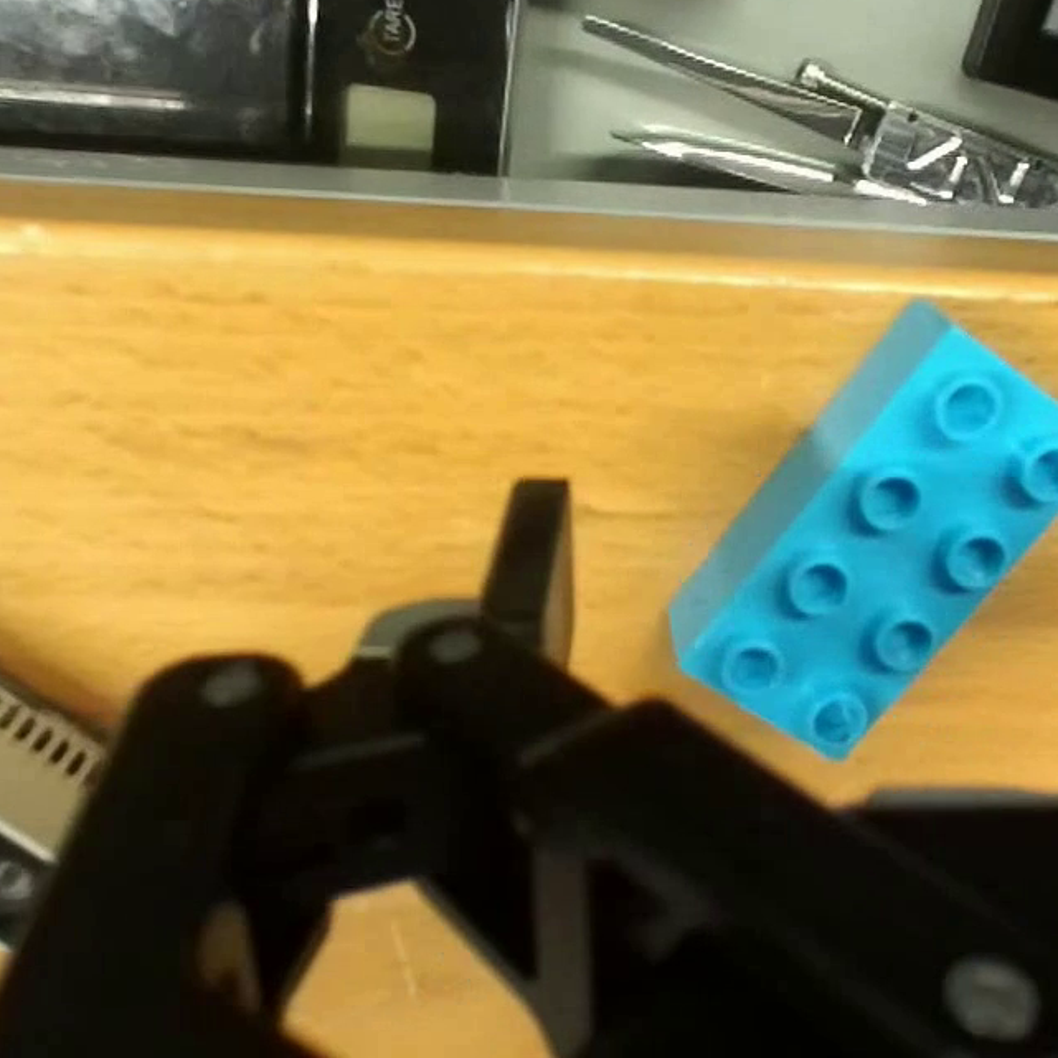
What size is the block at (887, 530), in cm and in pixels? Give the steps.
Actual size ~ 6.9 cm
Edges: (743, 709), (1016, 372)
Size in pixels = sqrt((1016 - 743)**2 + (709 - 372)**2) = 434 px
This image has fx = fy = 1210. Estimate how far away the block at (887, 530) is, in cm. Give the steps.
Distance from the camera = focal length * actual size / size in pixels = 1210 * 6.9 / 434 = 19.2 cm
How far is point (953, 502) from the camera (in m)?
0.187
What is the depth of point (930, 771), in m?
0.225
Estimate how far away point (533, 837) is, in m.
0.096
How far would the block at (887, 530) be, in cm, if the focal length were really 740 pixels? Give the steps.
Distance from the camera = focal length * actual size / size in pixels = 740 * 6.9 / 434 = 11.8 cm
